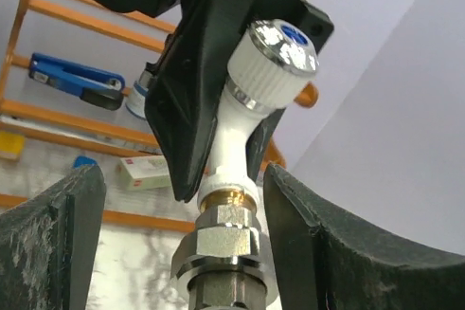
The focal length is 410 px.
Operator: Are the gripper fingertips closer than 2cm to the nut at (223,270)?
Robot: No
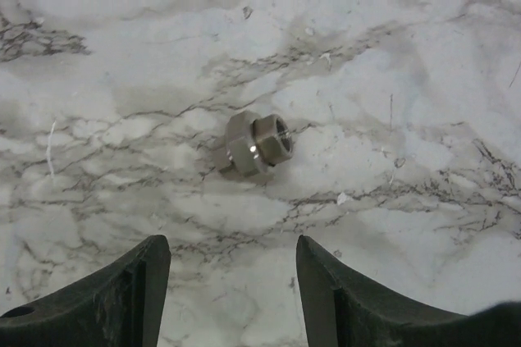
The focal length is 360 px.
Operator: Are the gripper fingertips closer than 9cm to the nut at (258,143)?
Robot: Yes
